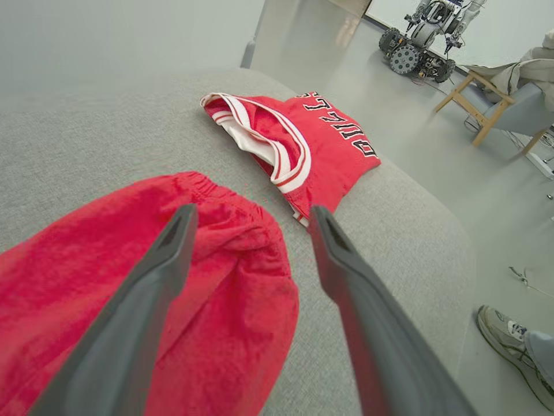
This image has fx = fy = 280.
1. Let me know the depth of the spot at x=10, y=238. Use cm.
16.1 cm
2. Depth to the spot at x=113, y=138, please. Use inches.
10.2 in
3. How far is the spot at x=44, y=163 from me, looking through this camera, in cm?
20.8 cm
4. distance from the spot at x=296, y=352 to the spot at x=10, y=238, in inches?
8.2 in
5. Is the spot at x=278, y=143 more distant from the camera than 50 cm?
No
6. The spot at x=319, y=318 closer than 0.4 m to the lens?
Yes
